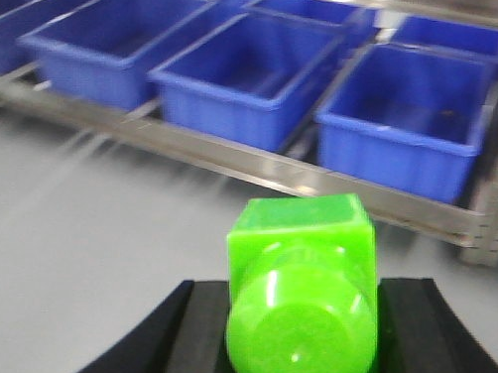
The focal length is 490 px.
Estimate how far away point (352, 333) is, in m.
0.092
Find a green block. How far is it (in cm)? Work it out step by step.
Location: (304, 274)
Edge pixels: (228, 313), (377, 313)
Size in the image = 377 - 228 = 149 px
Physical size ≈ 2.9 cm
Depth = focal length * physical size / size in the image = 490 * 2.9 / 149 = 9.5 cm
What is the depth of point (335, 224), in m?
0.106
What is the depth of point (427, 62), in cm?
137.3
